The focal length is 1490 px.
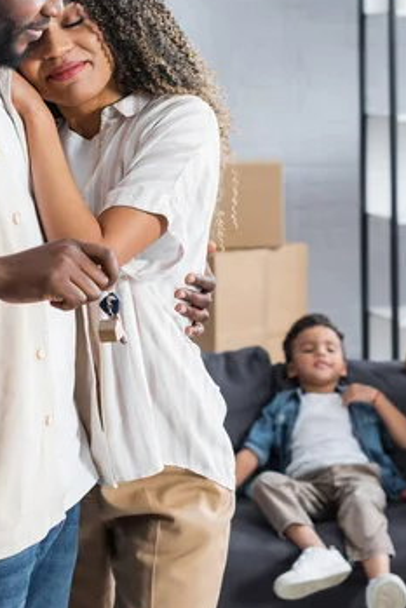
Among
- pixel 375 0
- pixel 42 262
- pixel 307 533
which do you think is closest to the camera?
pixel 42 262

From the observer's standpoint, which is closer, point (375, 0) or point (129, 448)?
point (129, 448)

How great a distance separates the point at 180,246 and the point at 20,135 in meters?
0.28

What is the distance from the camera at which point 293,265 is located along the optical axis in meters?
4.73

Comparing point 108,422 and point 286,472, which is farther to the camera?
point 286,472

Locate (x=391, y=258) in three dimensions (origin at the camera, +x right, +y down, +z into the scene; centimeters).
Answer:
(63, -15, 500)

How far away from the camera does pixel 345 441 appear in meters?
3.56

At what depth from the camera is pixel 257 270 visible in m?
4.59

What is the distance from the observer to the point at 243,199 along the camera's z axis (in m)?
4.59

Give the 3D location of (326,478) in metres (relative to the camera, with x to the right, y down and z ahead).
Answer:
(0.28, 0.40, 3.45)

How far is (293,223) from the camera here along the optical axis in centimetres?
527

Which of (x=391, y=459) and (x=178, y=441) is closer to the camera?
(x=178, y=441)

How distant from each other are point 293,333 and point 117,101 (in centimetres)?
192

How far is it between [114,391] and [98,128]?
339 mm

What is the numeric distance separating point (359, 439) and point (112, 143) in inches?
75.0

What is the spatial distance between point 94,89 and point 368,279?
11.8 feet

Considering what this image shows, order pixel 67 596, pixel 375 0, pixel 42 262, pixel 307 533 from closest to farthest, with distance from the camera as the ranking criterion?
1. pixel 42 262
2. pixel 67 596
3. pixel 307 533
4. pixel 375 0

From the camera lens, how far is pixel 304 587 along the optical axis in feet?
10.2

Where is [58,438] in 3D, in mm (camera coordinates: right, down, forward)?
(-157, 146, 1639)

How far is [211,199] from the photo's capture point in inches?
72.1

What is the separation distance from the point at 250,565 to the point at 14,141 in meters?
1.78

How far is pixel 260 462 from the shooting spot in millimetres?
3577

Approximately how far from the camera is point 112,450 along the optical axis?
1.77m
